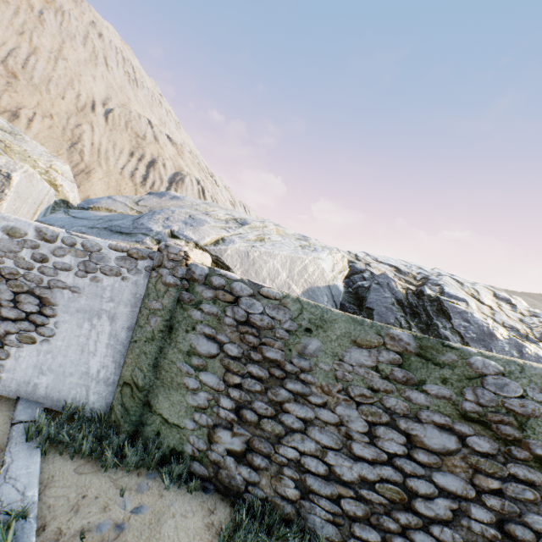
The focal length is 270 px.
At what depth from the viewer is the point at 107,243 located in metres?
4.64

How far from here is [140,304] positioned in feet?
15.1

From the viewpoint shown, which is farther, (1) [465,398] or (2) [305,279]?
(2) [305,279]

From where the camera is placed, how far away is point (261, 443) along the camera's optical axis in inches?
148

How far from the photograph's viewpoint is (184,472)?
3.88 meters

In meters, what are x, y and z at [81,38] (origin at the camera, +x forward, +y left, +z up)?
(45.91, 32.06, 39.38)

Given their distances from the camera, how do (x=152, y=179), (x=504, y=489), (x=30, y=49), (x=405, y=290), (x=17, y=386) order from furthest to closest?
1. (x=30, y=49)
2. (x=152, y=179)
3. (x=405, y=290)
4. (x=17, y=386)
5. (x=504, y=489)

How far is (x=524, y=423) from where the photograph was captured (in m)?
3.05

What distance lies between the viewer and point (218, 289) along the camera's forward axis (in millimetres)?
4168

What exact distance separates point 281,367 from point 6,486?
3.39 metres

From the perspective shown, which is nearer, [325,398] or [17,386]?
[325,398]

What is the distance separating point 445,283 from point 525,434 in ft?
31.2

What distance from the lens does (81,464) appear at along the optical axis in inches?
144

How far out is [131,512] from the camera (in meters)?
3.21

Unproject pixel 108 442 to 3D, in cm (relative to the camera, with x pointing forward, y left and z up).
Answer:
(395, 237, -250)

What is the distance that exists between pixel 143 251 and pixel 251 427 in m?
3.28

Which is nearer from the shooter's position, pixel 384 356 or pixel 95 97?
pixel 384 356

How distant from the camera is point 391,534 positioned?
3270 millimetres

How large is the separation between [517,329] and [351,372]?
9712 millimetres

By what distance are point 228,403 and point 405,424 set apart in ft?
7.74

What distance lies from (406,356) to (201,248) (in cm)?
444

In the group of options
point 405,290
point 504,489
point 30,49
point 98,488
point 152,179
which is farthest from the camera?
point 30,49

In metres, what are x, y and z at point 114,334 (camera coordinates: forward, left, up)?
(4.58, 2.64, -1.07)
